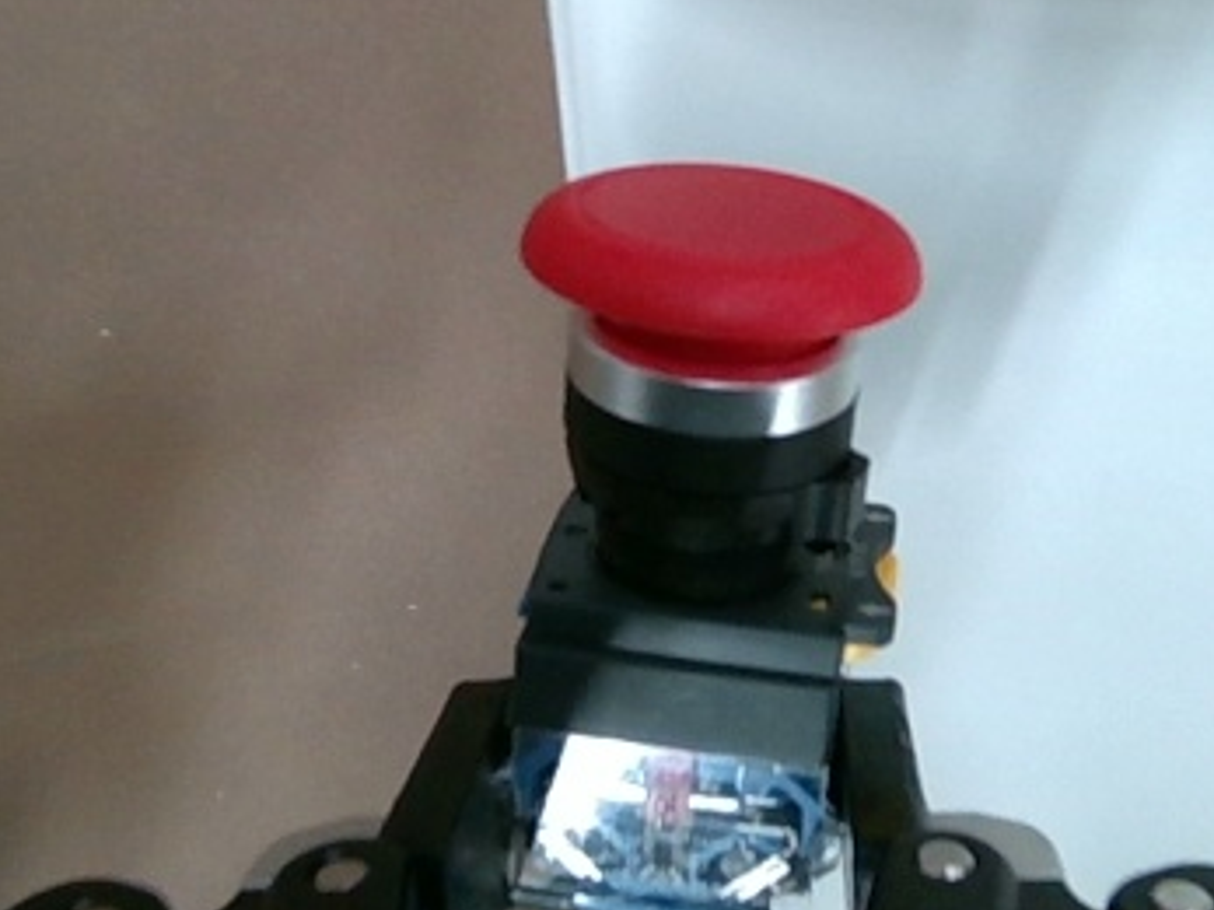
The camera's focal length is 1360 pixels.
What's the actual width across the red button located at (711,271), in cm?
3.7 centimeters.
